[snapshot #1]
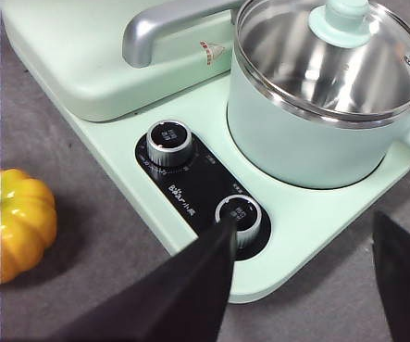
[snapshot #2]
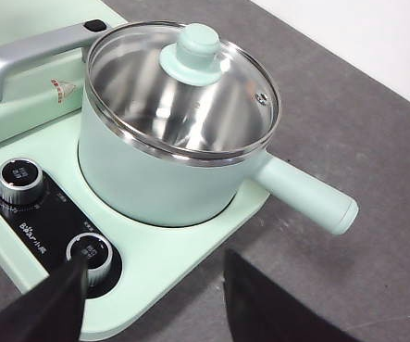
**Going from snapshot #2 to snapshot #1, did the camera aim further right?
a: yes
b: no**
b

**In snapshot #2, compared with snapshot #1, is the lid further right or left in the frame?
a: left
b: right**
a

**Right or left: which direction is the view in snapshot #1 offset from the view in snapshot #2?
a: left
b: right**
a

